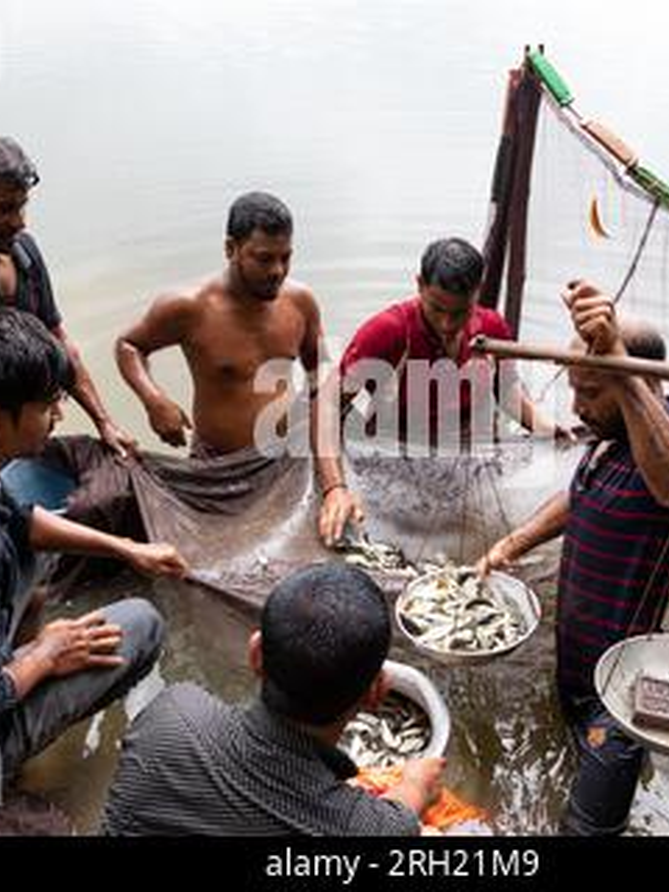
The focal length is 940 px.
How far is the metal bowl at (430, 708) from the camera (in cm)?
336.3
